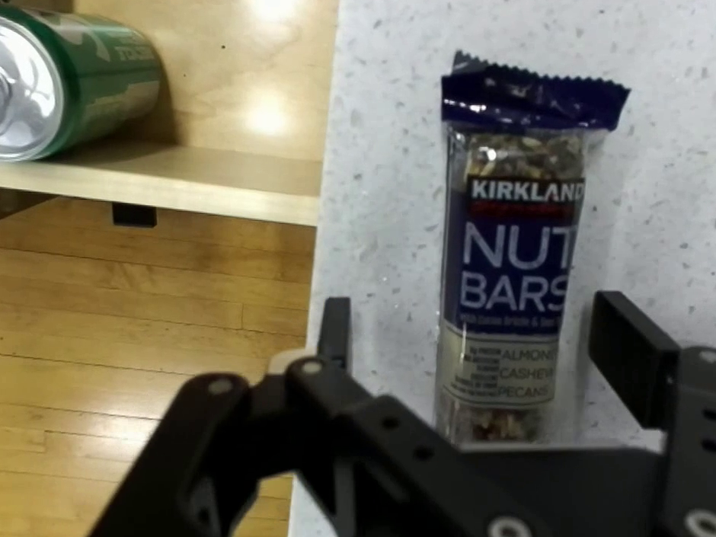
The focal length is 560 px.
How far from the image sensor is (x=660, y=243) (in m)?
0.166

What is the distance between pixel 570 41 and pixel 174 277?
103.7 centimetres

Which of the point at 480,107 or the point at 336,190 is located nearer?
the point at 480,107

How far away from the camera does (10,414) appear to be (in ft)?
3.988

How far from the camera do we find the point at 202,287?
110.0cm

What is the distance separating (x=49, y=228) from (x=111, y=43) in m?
0.953

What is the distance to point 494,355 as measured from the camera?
0.524 ft

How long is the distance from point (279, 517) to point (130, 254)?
0.690m

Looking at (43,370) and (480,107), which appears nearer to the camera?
(480,107)

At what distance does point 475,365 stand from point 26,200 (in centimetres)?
26.6

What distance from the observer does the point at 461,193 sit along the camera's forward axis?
150mm

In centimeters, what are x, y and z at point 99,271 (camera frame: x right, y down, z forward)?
(-50.4, 0.6, 109.7)

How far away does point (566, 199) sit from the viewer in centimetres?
14.4

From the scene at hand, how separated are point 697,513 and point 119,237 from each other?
1121 millimetres

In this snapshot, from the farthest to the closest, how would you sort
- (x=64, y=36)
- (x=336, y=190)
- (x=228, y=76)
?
(x=228, y=76) → (x=64, y=36) → (x=336, y=190)

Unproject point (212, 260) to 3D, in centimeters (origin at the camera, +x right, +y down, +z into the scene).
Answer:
(-28.0, -1.5, 107.9)

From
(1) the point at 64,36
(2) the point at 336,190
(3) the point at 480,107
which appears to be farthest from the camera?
(1) the point at 64,36

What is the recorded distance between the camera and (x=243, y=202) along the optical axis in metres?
0.231

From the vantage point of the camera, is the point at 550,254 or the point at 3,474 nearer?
the point at 550,254

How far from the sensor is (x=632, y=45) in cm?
14.8

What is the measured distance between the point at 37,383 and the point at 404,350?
123.7 centimetres

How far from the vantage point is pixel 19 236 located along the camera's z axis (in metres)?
1.079

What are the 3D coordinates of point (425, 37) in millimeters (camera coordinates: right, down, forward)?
(18, -62, 149)
